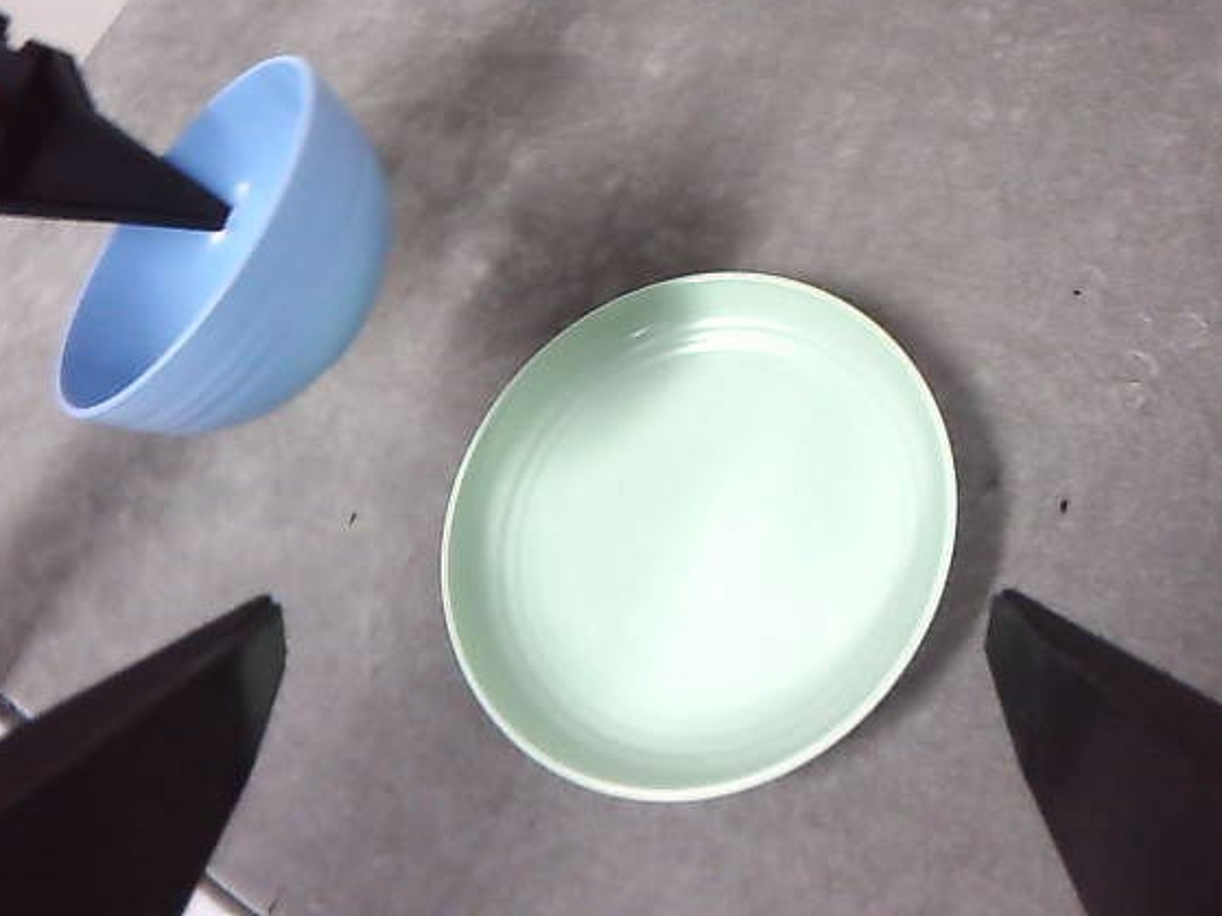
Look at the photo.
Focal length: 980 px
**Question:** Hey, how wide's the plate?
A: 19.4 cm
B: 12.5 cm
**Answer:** A

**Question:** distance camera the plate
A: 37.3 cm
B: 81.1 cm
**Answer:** A

